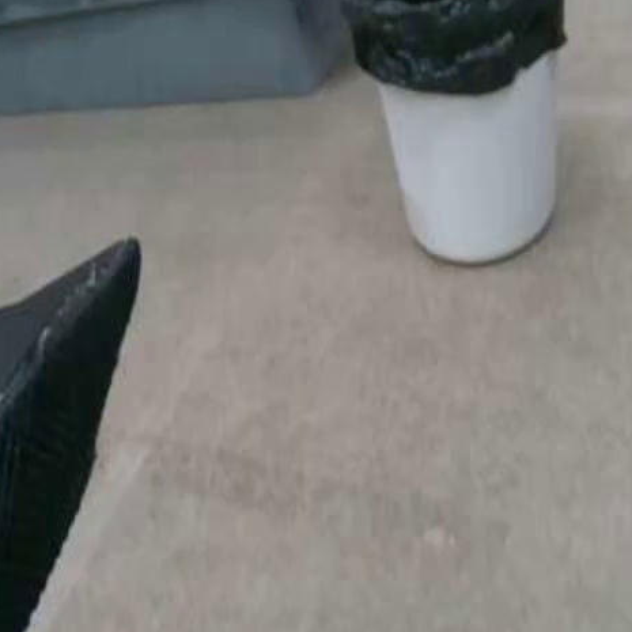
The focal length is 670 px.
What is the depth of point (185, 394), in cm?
79.6
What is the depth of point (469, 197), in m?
0.793
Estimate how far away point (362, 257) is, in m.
0.901
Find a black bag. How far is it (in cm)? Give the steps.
Pixel: (455, 10)
Endpoints: (350, 22), (562, 0)
Span in pixels = sqrt((562 - 350)^2 + (22 - 0)^2) = 213 px
Real span ≈ 23.2 cm
Depth = focal length * real span / span in pixels = 670 * 23.2 / 213 = 73.0 cm
